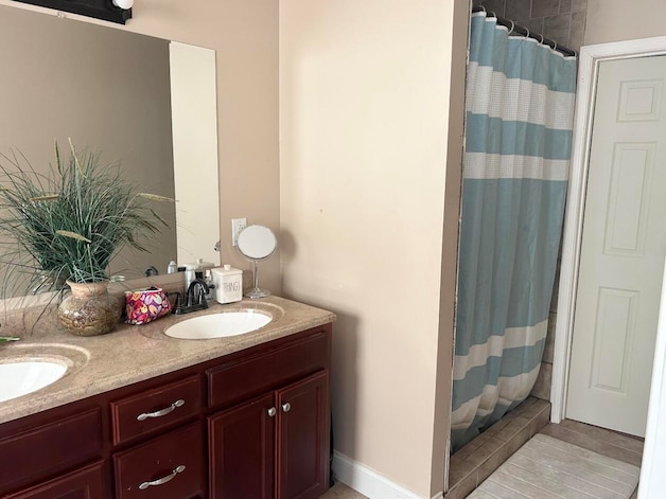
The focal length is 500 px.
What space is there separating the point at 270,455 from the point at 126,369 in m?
0.70

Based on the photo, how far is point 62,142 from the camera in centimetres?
171

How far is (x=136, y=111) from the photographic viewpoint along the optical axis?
1.89 meters

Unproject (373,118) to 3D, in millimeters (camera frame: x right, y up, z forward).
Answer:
(165, 531, 2024)

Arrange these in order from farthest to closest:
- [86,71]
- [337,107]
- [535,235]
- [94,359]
1. [535,235]
2. [337,107]
3. [86,71]
4. [94,359]

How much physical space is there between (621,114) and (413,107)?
1.40 m

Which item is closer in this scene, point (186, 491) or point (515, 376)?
point (186, 491)

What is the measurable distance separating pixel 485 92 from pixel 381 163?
53 centimetres

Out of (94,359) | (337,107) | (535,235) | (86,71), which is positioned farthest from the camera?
(535,235)

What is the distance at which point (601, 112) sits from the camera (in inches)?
104

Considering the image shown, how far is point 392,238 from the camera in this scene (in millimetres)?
2015

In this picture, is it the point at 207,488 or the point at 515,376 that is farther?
the point at 515,376

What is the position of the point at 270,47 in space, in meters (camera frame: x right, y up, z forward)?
(-0.29, 0.94, 2.32)

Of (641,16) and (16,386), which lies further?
(641,16)

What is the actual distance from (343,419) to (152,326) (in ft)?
3.28

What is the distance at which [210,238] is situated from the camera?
2172 millimetres

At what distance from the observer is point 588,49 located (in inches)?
102

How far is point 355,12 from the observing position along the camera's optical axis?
80.3 inches

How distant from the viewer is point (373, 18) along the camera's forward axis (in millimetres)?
1985

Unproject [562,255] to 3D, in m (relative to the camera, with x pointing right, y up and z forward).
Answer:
(1.28, -0.04, 2.79)

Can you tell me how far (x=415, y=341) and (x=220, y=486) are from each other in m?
0.88

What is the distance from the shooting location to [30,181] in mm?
1657

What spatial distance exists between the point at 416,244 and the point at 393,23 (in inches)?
33.5
